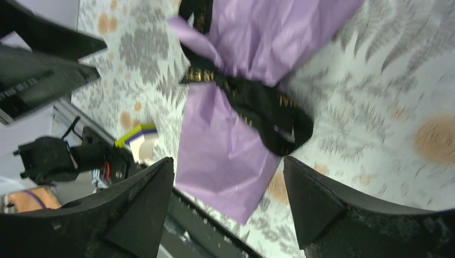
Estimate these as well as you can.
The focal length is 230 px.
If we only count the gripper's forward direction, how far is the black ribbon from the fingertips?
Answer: 9.6 cm
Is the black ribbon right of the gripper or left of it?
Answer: right
